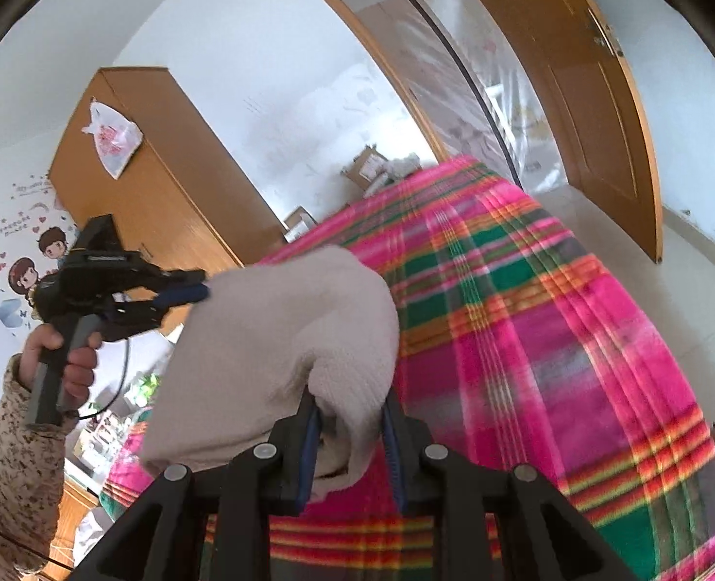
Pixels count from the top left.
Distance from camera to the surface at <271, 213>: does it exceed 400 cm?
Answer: no
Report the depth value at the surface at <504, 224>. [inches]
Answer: 11 in
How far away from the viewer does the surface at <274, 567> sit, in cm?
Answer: 12 cm
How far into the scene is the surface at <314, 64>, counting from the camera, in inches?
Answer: 48 in
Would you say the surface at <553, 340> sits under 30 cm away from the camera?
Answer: yes
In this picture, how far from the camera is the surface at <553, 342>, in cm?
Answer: 15 cm
